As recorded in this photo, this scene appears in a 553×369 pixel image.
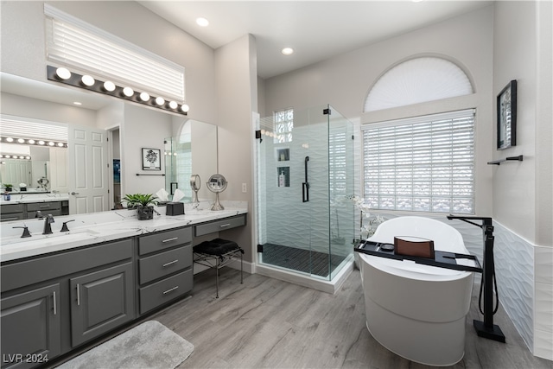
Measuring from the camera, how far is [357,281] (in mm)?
2861

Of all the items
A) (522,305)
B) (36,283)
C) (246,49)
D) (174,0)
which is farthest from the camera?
(246,49)

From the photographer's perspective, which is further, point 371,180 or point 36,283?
point 371,180

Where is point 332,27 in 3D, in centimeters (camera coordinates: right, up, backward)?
(70, 197, -284)

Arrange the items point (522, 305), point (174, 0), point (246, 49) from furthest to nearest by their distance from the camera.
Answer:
point (246, 49), point (174, 0), point (522, 305)

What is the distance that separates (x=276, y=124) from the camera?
3.07 metres

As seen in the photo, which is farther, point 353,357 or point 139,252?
point 139,252

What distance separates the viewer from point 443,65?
2824 millimetres

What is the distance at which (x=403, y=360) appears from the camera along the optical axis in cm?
157

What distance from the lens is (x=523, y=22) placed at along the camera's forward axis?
5.98 feet

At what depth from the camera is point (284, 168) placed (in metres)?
2.94

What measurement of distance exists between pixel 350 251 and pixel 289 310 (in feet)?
5.06

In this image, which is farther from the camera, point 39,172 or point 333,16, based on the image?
point 333,16

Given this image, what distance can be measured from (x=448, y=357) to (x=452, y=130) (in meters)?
2.42

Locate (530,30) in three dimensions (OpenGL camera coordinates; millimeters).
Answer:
(1911, 1155, -1704)

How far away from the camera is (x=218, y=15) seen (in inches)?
102

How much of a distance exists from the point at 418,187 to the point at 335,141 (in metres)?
1.29

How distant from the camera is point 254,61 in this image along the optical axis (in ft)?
9.97

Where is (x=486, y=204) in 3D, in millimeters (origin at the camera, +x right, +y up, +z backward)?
(2397, -226, -2584)

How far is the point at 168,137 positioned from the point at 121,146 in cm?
55

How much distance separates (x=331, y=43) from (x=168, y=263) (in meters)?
3.41

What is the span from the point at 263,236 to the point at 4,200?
2.45 meters

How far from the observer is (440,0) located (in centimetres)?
243
